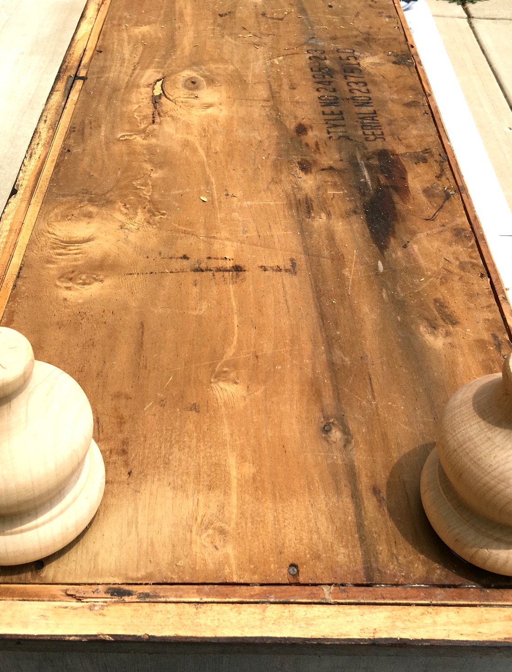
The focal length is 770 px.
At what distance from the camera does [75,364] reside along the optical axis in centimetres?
115

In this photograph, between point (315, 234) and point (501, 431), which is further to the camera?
point (315, 234)

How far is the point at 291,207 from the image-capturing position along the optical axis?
144 cm

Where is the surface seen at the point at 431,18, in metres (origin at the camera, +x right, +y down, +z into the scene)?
(0.77, -1.40, 3.29)

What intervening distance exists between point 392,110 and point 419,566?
3.56 feet

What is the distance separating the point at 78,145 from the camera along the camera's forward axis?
5.09ft

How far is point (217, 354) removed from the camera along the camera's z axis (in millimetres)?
1179

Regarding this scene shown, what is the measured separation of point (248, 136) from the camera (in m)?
1.61

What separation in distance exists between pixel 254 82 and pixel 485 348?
917mm

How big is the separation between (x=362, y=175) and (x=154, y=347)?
60 centimetres

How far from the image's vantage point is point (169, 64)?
1.81 metres

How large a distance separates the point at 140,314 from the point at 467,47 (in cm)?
271

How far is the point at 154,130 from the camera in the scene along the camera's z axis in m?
1.62

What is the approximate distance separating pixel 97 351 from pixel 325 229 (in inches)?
19.0

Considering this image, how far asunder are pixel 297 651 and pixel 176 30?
1567 mm

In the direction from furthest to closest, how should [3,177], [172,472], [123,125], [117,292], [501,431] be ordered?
[3,177] → [123,125] → [117,292] → [172,472] → [501,431]

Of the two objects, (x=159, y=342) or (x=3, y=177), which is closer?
(x=159, y=342)

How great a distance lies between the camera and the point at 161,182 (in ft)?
4.89

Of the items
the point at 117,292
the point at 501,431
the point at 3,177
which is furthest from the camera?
the point at 3,177

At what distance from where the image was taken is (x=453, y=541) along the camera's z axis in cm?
92

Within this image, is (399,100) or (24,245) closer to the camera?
(24,245)

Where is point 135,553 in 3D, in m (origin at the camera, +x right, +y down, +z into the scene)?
(-0.15, 0.26, 0.95)

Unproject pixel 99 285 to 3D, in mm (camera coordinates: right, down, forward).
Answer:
(-260, -85, 1278)
